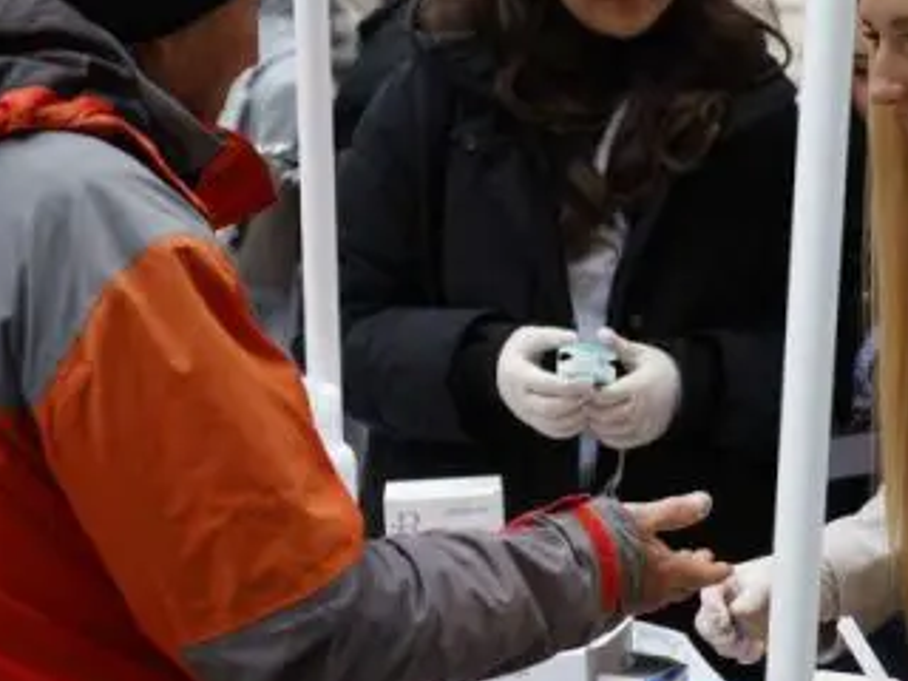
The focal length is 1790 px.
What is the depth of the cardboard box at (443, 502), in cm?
170.0
